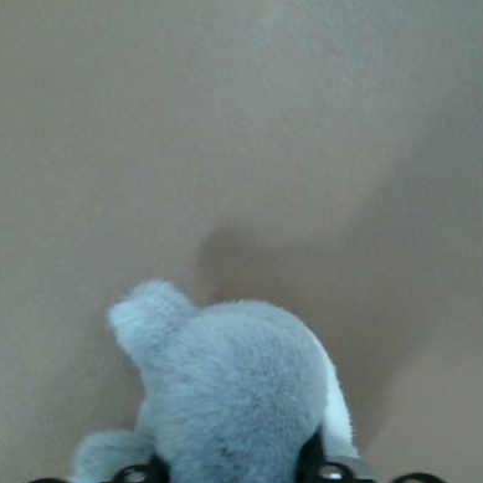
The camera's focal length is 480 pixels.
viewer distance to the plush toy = 12.3 centimetres
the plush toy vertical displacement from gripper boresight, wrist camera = 3.2 centimetres up
